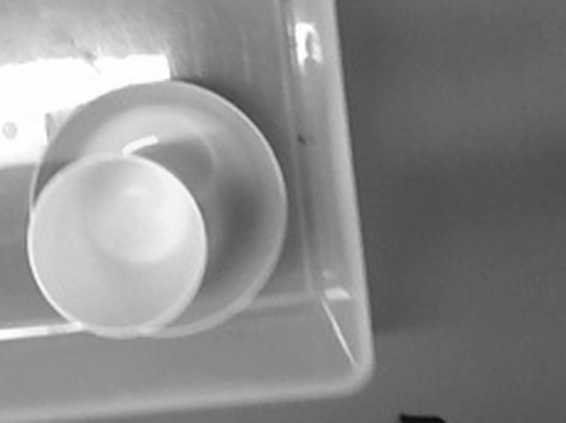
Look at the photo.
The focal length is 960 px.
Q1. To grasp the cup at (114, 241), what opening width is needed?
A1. ~7.7 centimetres

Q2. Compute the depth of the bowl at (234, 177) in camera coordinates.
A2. ~44.6 centimetres

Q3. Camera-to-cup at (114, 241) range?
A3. ~41.3 centimetres

